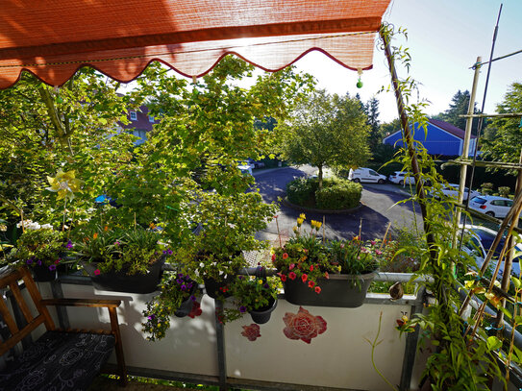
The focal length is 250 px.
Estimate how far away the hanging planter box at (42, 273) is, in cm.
209.8
